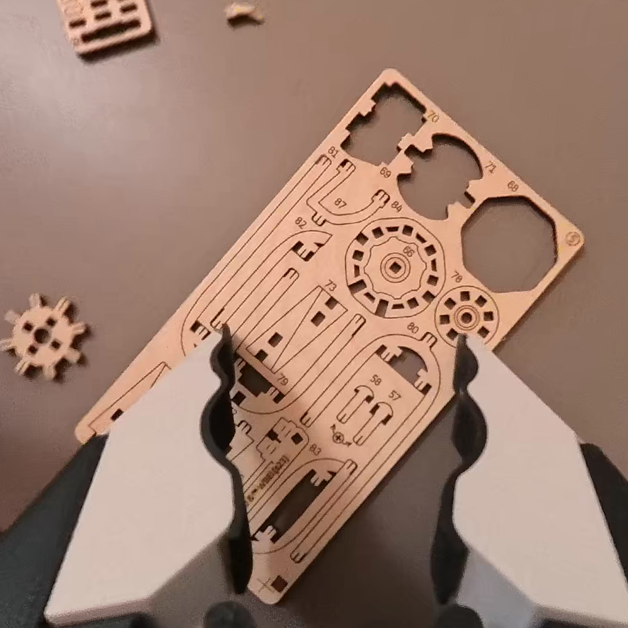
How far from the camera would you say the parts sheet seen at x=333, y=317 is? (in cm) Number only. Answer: 15.7
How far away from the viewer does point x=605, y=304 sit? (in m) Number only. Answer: 0.152
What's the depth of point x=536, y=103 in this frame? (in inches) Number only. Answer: 6.5
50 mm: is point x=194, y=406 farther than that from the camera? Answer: yes
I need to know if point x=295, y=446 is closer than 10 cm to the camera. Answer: no
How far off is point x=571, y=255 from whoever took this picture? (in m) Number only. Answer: 0.153
